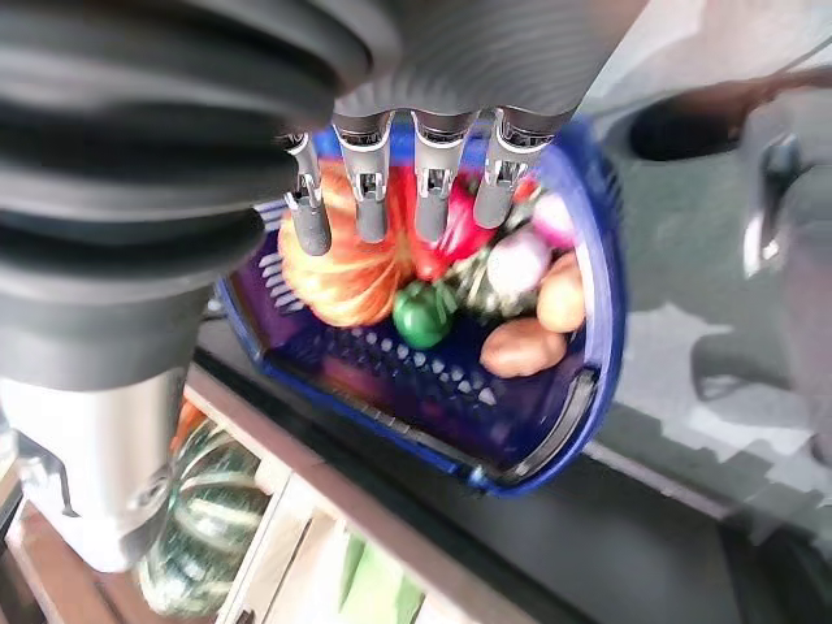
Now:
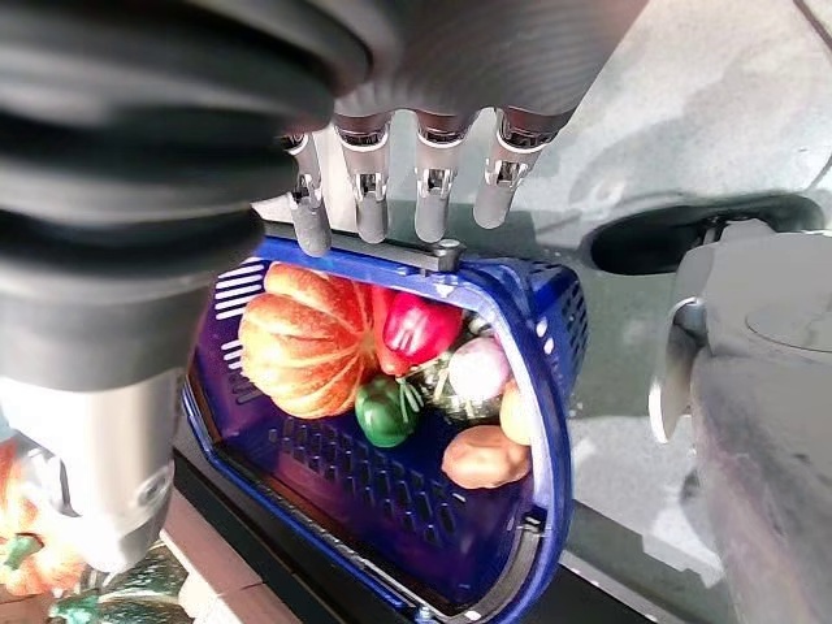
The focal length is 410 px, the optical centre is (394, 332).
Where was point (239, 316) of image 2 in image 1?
[278, 230]
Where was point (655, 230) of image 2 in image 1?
[698, 112]
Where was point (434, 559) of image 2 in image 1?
[480, 435]
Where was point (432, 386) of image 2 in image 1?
[467, 288]
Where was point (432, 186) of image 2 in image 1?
on the gripper
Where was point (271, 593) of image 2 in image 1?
[335, 470]
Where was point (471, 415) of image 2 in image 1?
[505, 313]
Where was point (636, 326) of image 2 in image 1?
[671, 218]
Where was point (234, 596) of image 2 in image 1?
[304, 471]
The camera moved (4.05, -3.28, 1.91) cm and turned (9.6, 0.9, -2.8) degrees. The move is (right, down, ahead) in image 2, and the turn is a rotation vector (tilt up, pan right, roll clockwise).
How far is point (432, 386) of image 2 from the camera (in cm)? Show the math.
In image 1: (467, 288)
Lens distortion: small
Corrected for the turn = (467, 288) rotated by (-9.6, -0.9, 2.8) degrees = (461, 360)
Disparity in x = 461 - 432 = 29 px
Pixels from centre = 461 - 394 = 67 px
Depth = (focal length × move right - pixels from centre × move ahead) / disparity = (410 × 4.05 - 67 × 1.91) / 29 = (1660.5 - 127.97) / 29 = 1532.53 / 29 = 52.8 cm
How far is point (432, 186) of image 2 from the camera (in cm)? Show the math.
In image 1: it moves with the camera, so can't triangulate
Estimated depth ≈ 17.2 cm
